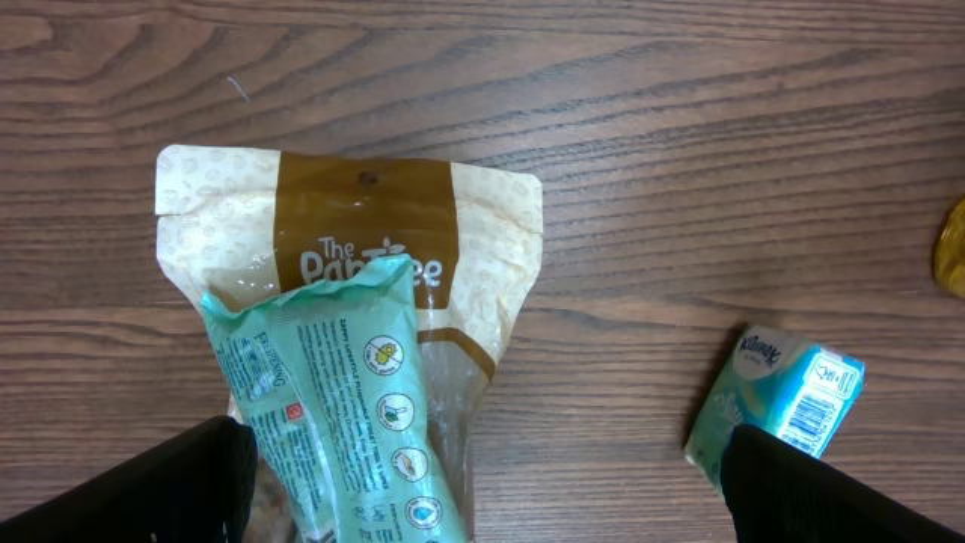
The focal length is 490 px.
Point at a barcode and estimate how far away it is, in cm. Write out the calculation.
Position in the image: (808, 427)
Edges: (792, 411), (829, 431)
Size in pixels = √((829 − 792)² + (431 − 411)²) = 42 px
Physical size ≈ 1.6 cm
Depth = focal length × physical size / size in pixels = 490 × 1.6 / 42 = 18.7 cm
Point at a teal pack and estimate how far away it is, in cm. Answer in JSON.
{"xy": [789, 383], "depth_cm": 19.4}
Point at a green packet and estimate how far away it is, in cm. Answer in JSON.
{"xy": [317, 349], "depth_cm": 15.8}
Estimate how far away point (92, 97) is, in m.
0.207
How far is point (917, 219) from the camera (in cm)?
24.5
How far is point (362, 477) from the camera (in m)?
0.165
